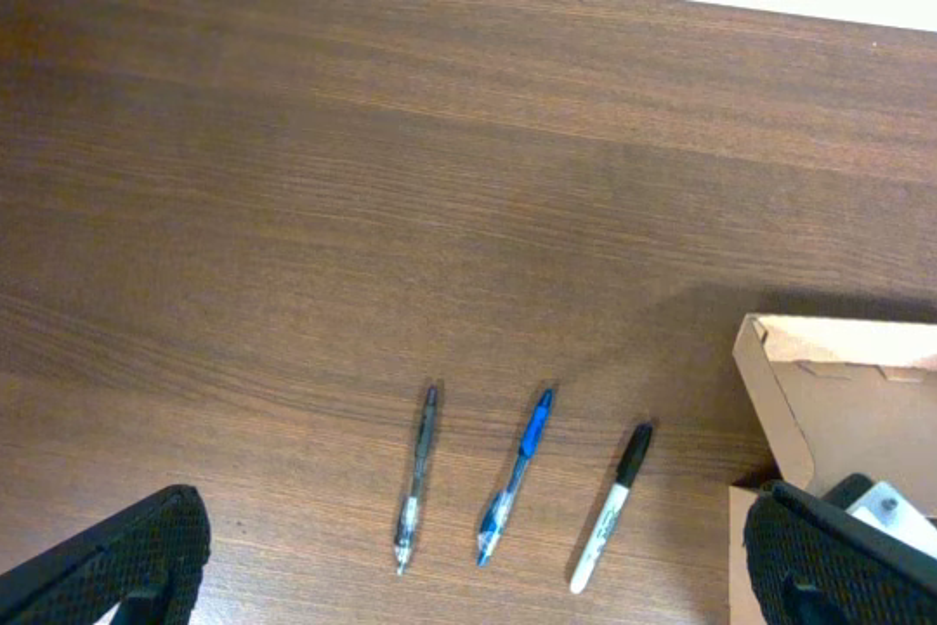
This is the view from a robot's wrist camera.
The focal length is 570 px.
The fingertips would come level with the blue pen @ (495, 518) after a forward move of 247 mm.
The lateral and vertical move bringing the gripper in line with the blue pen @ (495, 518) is 9 mm to the right and 258 mm down.
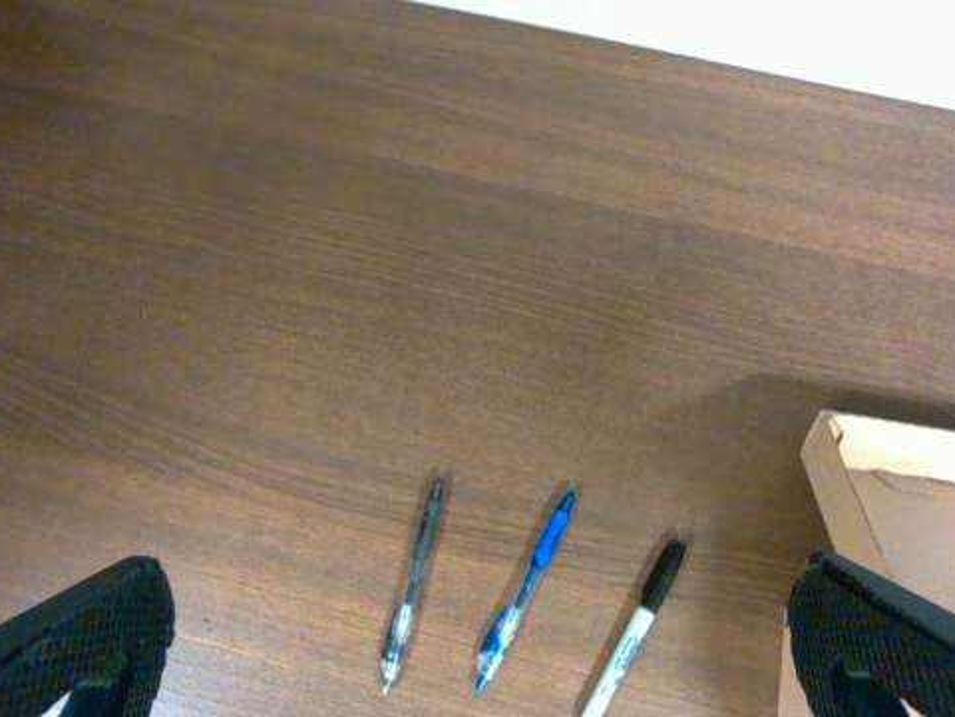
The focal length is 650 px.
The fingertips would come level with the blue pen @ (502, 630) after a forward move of 237 mm.
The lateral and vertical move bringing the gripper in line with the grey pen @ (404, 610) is 57 mm to the left and 272 mm down.
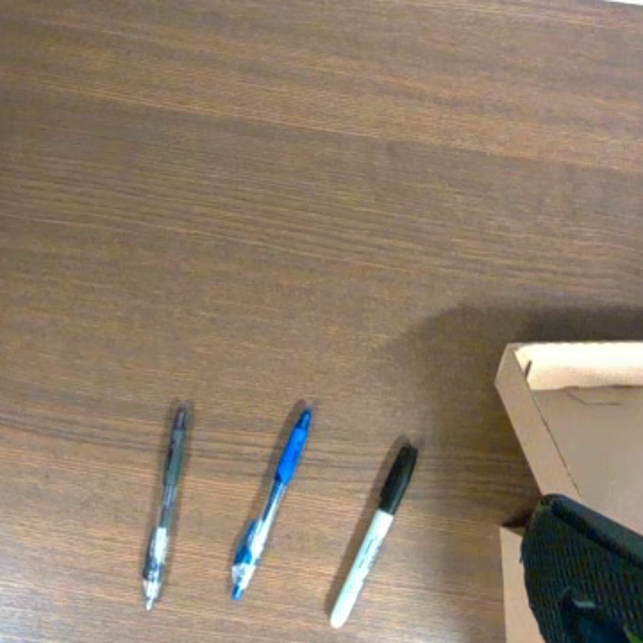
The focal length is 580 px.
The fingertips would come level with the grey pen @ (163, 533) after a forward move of 237 mm.
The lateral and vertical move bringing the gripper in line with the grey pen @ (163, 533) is 65 mm to the left and 248 mm down.
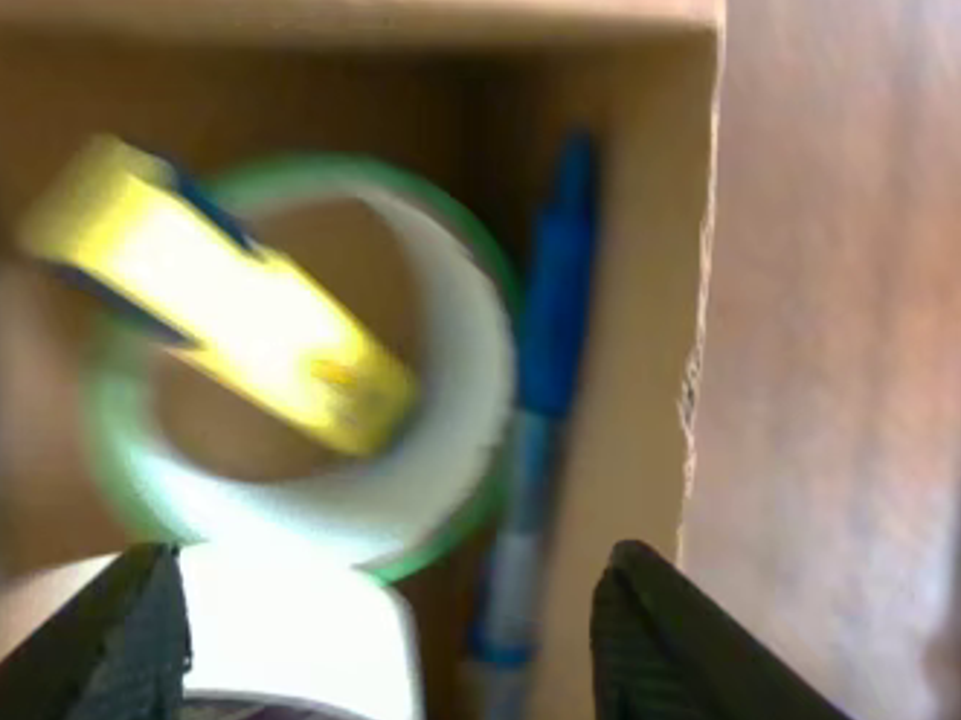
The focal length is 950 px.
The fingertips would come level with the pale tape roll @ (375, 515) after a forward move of 94 mm.
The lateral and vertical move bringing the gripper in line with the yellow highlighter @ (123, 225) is 45 mm to the left and 10 mm up.
